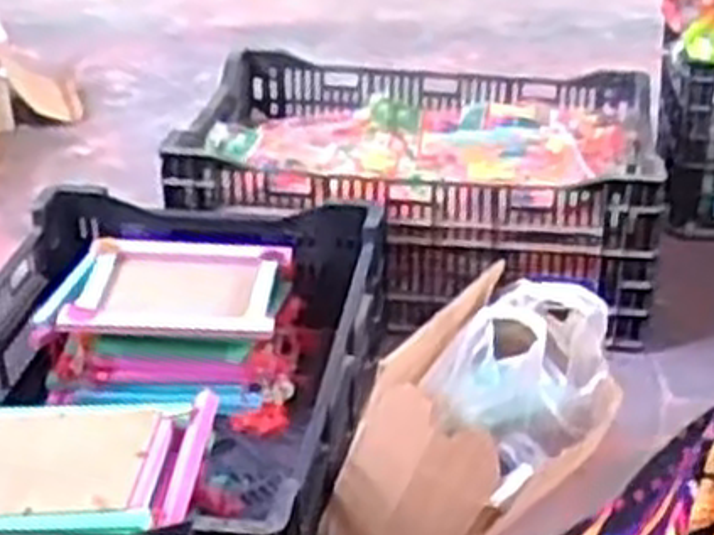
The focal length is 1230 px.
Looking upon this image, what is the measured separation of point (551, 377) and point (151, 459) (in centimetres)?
38.8

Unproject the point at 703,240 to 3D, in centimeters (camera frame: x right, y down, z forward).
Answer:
(52.4, -4.1, 181.9)

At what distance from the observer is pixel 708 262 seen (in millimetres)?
1752

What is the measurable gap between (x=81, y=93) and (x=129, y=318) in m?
1.25

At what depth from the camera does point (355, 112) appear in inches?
71.09

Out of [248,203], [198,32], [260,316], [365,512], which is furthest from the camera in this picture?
[198,32]

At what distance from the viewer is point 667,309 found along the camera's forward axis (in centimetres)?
165.8

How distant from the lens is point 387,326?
1.54m

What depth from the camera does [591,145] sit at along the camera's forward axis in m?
1.66

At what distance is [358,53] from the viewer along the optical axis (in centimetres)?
290.7

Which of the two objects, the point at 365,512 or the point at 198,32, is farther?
the point at 198,32

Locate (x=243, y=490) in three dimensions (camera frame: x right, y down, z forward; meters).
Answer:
(-0.112, 0.227, 1.263)

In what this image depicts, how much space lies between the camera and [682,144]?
1.76 meters

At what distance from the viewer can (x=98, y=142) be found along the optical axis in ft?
7.28

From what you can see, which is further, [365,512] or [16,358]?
[16,358]

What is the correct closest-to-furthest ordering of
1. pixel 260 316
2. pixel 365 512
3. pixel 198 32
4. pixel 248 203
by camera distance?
1. pixel 365 512
2. pixel 260 316
3. pixel 248 203
4. pixel 198 32

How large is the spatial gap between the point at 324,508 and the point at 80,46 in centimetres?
184.8

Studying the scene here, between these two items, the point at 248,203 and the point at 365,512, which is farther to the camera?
the point at 248,203

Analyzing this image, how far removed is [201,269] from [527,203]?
1.273ft

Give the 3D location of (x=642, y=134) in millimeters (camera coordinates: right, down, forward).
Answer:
(395, -184, 1675)

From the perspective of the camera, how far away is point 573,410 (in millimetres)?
1117

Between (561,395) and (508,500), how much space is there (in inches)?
4.43

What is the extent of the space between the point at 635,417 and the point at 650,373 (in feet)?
0.19
